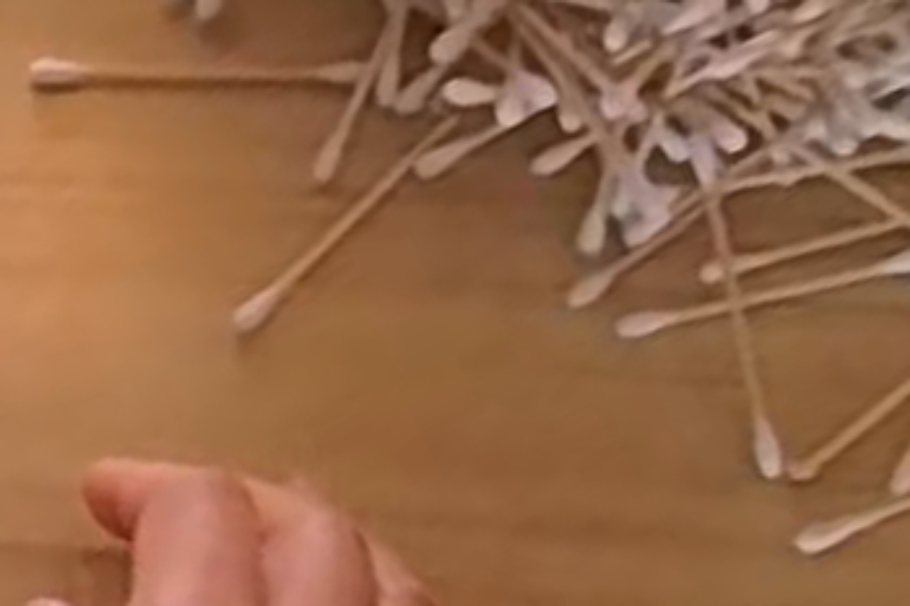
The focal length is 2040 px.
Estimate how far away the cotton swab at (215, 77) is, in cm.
43.0
